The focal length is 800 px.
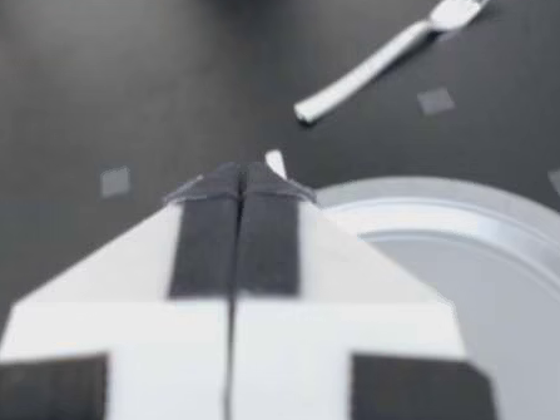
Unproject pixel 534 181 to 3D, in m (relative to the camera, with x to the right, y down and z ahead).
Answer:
(0.146, -0.017, 0.467)

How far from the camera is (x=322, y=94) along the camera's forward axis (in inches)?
21.50

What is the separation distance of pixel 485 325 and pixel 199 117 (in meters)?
0.251

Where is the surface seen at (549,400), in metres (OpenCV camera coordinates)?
(0.126, 0.089, 0.382)

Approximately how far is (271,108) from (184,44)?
11.3cm

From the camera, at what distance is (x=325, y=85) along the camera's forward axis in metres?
0.556

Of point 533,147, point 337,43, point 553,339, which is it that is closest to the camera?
point 553,339

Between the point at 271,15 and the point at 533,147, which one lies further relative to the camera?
the point at 271,15

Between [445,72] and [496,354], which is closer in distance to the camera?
[496,354]

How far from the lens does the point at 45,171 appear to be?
21.88 inches

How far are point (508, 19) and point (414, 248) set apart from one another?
20.9 cm

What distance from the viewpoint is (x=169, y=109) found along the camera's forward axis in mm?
571

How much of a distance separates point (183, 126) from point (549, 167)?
0.242 metres

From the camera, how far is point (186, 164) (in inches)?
20.93

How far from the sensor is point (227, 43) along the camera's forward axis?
608mm

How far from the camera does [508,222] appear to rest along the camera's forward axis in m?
0.443

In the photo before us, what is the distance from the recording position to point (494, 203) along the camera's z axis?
0.450 m

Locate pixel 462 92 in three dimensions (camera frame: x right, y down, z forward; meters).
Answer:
(0.119, -0.077, 0.525)

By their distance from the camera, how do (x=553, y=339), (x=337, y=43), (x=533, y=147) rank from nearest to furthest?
(x=553, y=339), (x=533, y=147), (x=337, y=43)

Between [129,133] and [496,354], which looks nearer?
[496,354]

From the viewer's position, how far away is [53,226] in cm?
51.9

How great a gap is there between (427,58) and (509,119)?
82 mm

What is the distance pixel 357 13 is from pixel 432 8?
2.16 inches
